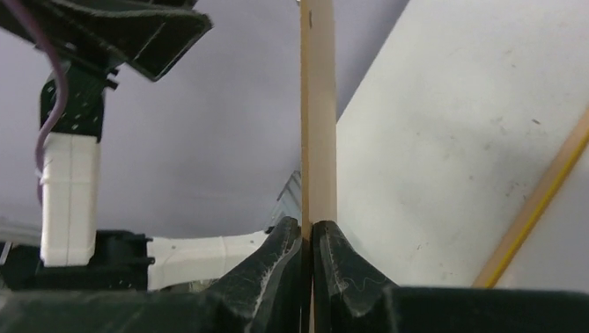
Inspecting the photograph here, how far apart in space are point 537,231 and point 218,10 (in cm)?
61.1

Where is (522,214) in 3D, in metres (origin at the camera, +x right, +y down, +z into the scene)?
(0.280, 0.059, 0.450)

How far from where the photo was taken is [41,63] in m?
0.639

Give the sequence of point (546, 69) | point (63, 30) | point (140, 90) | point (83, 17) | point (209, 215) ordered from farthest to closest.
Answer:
1. point (209, 215)
2. point (140, 90)
3. point (546, 69)
4. point (63, 30)
5. point (83, 17)

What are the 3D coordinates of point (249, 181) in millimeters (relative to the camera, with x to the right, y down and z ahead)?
(-104, 36, 909)

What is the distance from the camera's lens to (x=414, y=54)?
70.3 cm

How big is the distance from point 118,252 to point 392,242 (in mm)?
412

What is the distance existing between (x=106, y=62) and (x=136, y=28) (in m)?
0.135

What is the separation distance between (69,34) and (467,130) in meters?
0.518

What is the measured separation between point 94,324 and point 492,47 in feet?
2.130

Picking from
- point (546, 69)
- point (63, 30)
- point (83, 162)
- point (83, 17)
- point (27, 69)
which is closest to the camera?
point (83, 17)

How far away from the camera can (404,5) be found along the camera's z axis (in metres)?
0.809

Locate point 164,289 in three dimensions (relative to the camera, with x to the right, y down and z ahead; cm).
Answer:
(-19.1, 18.1, 56.6)

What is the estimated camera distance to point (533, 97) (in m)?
0.489

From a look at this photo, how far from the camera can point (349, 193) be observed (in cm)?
74.7

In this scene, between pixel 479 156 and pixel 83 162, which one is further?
pixel 479 156

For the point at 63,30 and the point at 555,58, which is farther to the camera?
the point at 555,58

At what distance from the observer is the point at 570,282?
39.2cm

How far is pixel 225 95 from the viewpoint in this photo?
781mm

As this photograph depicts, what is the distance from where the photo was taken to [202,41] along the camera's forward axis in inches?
28.06

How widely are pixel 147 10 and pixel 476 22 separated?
1.720ft

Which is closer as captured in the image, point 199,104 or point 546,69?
point 546,69

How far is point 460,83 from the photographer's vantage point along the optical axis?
597 mm
